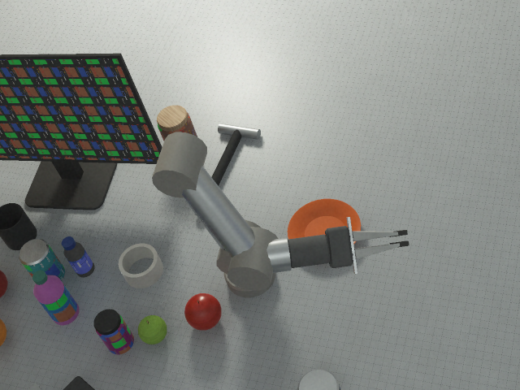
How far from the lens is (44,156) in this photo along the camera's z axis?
2226 millimetres

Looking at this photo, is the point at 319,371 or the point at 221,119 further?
the point at 221,119

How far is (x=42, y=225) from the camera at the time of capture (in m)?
2.240

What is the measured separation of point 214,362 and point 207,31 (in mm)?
1066

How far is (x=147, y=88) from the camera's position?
8.101 ft

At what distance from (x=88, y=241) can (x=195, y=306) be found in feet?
1.332

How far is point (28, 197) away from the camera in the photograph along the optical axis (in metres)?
2.295

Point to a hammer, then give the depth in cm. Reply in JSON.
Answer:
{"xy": [231, 145], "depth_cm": 224.4}

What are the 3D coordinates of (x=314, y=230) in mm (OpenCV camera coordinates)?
(126, 82, 2060)

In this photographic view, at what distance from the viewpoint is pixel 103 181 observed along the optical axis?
89.62 inches

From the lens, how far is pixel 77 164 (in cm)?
227.7

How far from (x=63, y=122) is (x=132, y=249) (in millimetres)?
341

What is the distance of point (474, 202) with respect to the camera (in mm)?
2023

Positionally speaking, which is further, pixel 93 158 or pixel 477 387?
pixel 93 158

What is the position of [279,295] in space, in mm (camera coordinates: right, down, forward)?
(43, 224, 1976)

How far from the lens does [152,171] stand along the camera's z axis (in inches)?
89.71

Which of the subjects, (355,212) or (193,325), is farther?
(355,212)

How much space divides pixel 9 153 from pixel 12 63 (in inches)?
13.96
